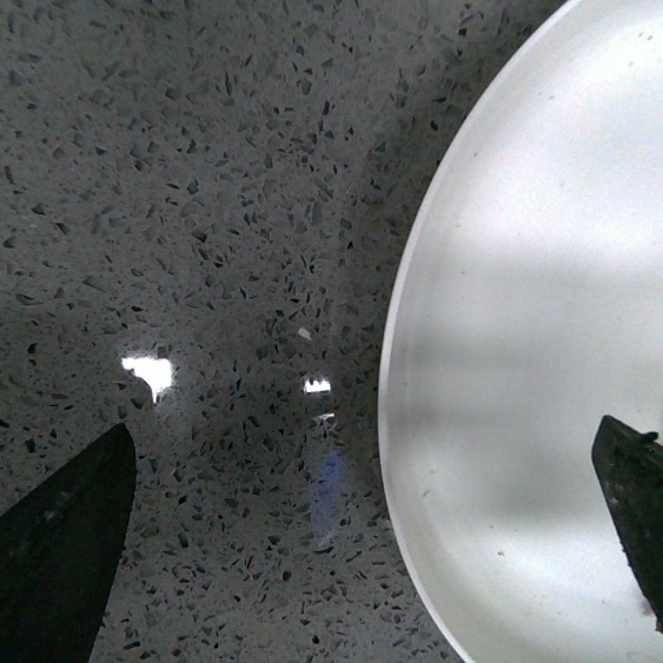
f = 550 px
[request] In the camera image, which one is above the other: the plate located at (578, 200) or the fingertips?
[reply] the plate located at (578, 200)
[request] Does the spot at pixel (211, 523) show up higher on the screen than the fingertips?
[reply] no
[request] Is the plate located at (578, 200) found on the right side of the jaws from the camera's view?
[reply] yes
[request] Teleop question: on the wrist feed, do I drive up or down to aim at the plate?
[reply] up
